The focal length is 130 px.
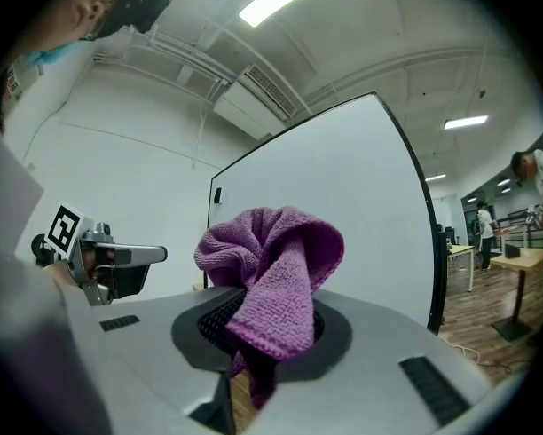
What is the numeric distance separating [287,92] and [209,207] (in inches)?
74.29

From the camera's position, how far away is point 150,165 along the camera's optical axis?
0.992 metres

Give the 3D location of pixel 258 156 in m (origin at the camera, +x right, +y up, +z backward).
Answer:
(-0.071, 0.344, -0.717)

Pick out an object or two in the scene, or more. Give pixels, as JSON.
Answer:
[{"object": "purple cloth", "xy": [273, 279]}]

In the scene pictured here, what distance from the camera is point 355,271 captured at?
1.228ft

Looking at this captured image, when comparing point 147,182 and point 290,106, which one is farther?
point 290,106

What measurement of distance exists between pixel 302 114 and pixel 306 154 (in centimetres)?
229.8

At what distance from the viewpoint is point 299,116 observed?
7.147 ft

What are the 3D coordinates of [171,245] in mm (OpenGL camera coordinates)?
(-952, -271, -1086)

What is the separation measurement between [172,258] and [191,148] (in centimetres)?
125.0

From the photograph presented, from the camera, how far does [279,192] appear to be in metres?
0.597

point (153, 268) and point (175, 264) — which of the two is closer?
point (153, 268)

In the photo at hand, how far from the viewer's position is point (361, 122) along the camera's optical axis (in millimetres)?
392

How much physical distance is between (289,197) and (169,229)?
1.195 meters

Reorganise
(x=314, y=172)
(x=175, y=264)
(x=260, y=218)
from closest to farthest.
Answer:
1. (x=260, y=218)
2. (x=314, y=172)
3. (x=175, y=264)

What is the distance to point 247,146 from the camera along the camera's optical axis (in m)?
2.068

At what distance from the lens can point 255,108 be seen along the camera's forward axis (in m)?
1.468

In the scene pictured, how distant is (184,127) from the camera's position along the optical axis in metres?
1.278
